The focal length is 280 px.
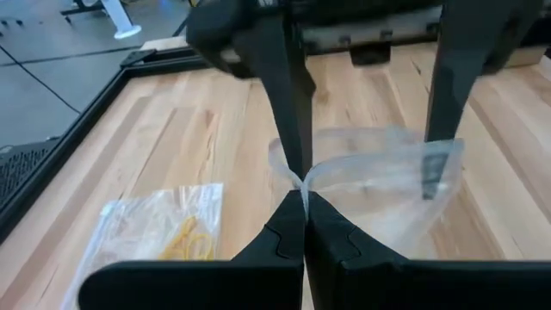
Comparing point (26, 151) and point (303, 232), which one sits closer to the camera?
point (303, 232)

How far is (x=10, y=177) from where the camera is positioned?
26.14 inches

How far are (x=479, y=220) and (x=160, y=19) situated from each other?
150.07 inches

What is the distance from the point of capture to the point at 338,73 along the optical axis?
18.34 inches

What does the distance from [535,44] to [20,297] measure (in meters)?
0.686

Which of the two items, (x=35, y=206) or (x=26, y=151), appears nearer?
(x=35, y=206)

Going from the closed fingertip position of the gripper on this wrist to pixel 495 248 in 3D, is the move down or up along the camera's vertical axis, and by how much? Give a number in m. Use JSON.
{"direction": "down", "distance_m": 0.059}

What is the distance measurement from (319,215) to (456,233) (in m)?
0.234

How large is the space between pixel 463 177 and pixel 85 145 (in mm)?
530

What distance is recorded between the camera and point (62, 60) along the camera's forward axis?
114.03 inches

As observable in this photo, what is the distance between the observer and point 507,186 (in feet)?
0.909

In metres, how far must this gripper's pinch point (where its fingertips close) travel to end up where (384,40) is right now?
0.097

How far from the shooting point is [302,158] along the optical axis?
0.431 ft

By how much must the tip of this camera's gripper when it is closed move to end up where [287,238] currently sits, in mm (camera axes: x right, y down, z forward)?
(-8, 0, -43)

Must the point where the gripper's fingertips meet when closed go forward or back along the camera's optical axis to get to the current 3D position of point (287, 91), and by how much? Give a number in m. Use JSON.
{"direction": "forward", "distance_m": 0.019}

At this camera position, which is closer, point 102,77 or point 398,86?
point 398,86

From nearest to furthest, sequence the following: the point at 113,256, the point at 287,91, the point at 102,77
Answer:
the point at 287,91
the point at 113,256
the point at 102,77

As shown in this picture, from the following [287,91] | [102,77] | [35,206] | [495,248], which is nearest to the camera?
[287,91]

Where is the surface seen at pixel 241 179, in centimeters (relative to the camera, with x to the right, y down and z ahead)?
(-4.4, 2.6, 34.0)

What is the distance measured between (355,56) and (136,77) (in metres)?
0.551

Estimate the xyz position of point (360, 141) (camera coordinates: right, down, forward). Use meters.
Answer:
(0.104, -0.020, 0.351)

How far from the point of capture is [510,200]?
26.7 cm

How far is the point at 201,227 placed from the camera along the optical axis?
30.2 centimetres

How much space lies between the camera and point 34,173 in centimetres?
38.8

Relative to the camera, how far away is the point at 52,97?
7.656ft

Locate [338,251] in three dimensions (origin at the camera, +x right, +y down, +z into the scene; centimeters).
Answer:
(1.4, 2.1, 6.2)

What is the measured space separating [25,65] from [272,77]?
4.010 m
